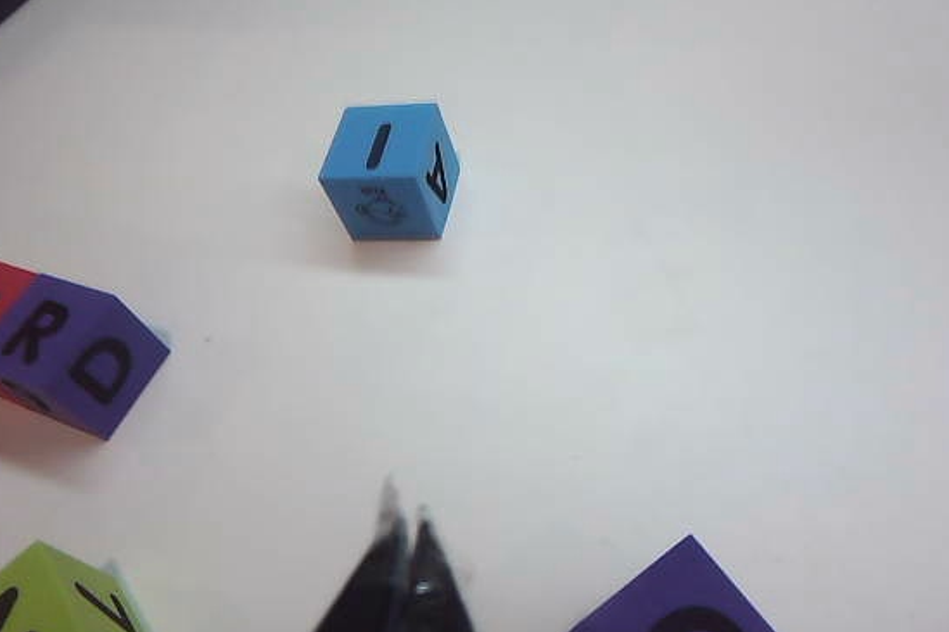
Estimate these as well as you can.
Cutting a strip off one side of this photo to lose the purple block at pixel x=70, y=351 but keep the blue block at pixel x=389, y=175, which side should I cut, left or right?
Left.
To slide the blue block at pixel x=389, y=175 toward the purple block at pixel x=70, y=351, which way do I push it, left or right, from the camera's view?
Left.
